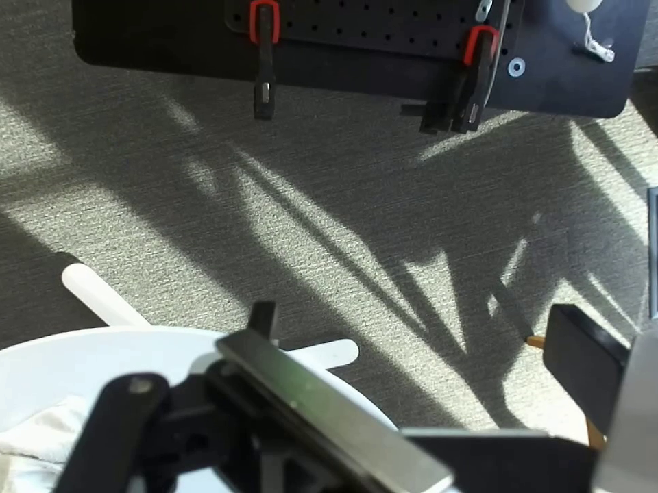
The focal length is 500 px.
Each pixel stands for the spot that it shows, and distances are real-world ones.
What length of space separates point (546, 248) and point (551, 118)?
0.392 m

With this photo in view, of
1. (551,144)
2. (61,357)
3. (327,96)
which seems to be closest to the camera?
(61,357)

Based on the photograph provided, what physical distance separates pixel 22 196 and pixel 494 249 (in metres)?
1.335

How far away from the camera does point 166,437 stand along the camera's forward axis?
0.100 meters

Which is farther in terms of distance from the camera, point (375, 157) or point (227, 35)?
point (375, 157)

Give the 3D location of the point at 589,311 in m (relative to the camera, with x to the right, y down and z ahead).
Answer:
(0.844, 0.210, 1.646)

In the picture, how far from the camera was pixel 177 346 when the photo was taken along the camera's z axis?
69.6 centimetres

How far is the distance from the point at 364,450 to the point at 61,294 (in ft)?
4.895

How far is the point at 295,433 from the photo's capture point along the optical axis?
86mm

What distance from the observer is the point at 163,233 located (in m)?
1.376

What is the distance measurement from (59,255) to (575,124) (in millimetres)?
1504

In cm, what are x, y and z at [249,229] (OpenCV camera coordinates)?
(-22.5, -4.9, 140.9)

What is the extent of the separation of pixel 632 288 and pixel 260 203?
122.7cm

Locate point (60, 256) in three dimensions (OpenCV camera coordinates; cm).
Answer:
(-72.6, 2.7, 134.6)

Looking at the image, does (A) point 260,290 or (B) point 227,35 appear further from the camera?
(A) point 260,290

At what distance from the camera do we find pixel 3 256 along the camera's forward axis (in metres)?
1.324

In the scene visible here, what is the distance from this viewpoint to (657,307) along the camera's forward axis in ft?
5.191

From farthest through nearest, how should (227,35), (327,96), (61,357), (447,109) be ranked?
(327,96), (447,109), (227,35), (61,357)

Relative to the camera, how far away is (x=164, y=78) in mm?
1290

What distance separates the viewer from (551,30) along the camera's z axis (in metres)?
0.747

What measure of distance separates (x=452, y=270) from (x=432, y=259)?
0.237 ft

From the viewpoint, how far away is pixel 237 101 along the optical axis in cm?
133.0
